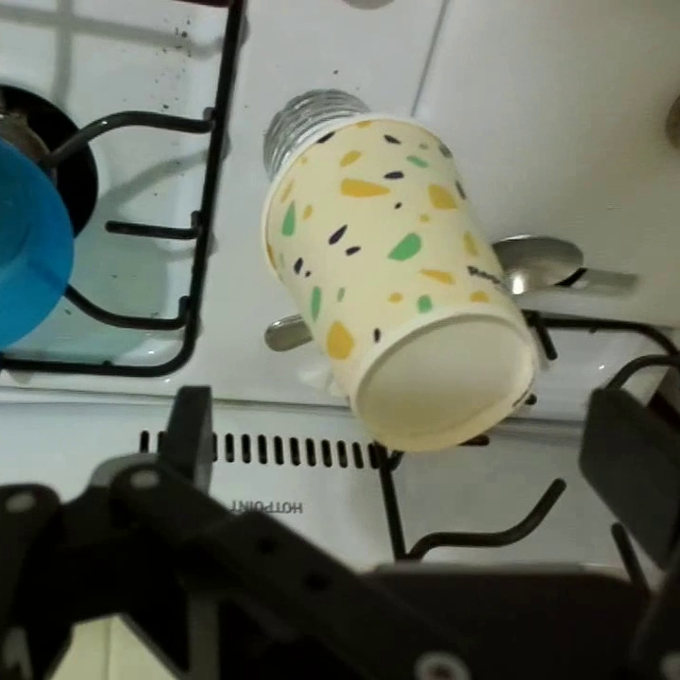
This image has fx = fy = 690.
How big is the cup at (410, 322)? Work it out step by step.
Physical size ≈ 13.3 cm
Opposite edges: (322, 125), (463, 441)
Apparent size = sqrt((463 - 322)^2 + (441 - 125)^2) = 346 px
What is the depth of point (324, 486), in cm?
44.5
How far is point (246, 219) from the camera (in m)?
0.40
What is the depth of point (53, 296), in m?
0.34
